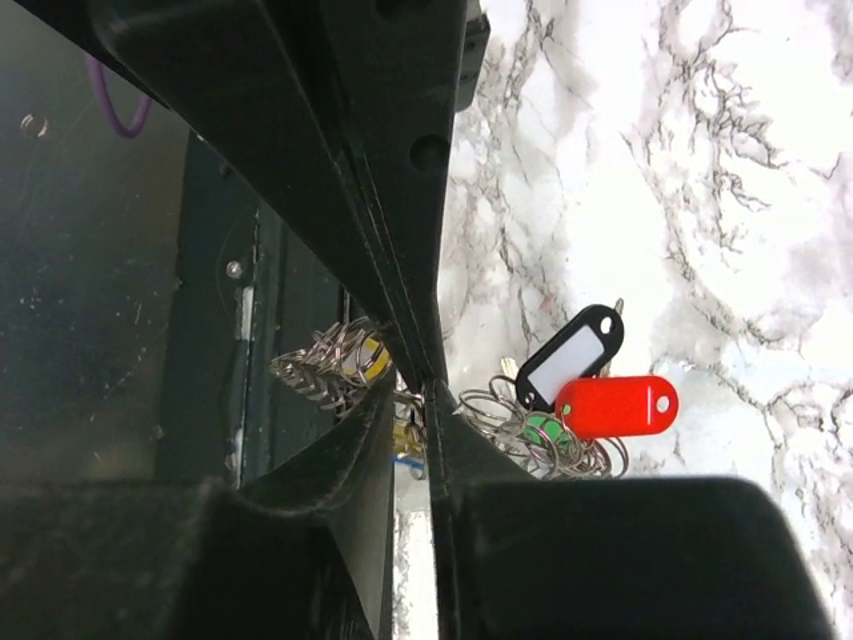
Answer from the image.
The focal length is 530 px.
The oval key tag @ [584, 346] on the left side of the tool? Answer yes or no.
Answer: No.
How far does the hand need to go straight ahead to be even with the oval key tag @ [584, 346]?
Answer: 3.4 cm.
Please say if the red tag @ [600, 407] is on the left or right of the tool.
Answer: Right.
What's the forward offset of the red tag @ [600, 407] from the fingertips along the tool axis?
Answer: 1.6 cm.
